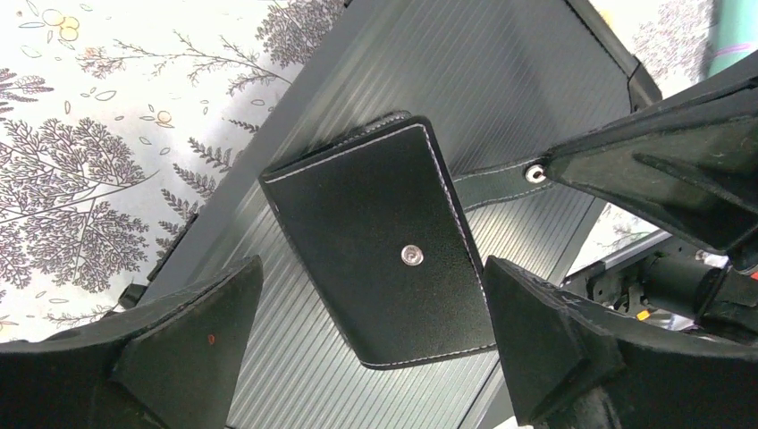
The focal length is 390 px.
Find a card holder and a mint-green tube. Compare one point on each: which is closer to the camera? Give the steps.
Card holder: at (366, 209), depth ≈ 15.9 cm
Mint-green tube: at (735, 44), depth ≈ 42.4 cm
Depths: 15.9 < 42.4
Answer: card holder
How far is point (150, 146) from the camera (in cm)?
24.0
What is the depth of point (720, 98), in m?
0.14
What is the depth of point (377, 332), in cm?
17.3
